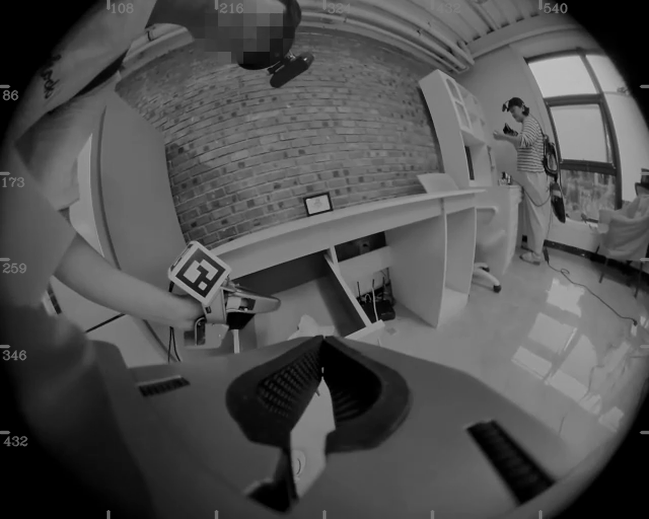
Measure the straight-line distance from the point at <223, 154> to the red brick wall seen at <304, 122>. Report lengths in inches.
20.8 in.
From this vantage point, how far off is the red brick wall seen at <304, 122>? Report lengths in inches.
29.9 in.
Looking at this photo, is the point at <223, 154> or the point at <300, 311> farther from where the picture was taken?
The point at <223, 154>.
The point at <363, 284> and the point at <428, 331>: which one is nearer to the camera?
The point at <428, 331>.
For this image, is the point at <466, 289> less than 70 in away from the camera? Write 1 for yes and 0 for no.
1
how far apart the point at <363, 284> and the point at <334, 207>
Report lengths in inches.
22.4 in.
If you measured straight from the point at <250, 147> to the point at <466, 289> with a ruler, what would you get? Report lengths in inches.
62.6 in.
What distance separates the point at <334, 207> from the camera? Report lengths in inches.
37.9 in.
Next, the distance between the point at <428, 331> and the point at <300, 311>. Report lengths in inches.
31.1 in.
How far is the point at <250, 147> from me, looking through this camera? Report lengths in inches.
28.2 in.
